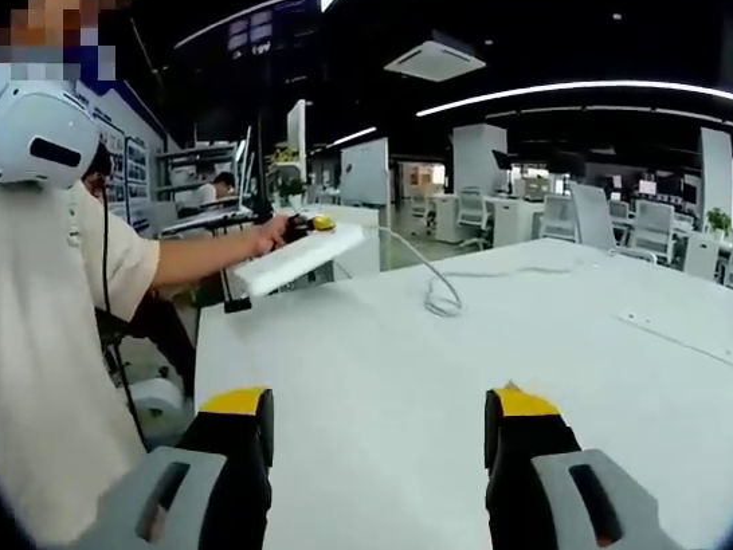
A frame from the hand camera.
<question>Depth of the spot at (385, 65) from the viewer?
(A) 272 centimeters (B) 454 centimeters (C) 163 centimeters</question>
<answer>A</answer>
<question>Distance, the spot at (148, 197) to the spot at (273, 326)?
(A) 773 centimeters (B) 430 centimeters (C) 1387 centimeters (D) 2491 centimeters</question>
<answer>B</answer>
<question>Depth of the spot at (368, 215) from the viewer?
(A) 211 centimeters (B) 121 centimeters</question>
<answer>A</answer>
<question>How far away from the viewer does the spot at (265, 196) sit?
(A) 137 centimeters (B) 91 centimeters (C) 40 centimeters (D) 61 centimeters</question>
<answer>B</answer>
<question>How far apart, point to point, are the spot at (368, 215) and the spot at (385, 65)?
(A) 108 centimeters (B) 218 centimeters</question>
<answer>B</answer>
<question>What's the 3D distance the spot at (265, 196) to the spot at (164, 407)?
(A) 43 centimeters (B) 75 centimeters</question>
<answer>B</answer>
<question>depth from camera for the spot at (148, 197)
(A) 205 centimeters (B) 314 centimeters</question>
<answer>B</answer>
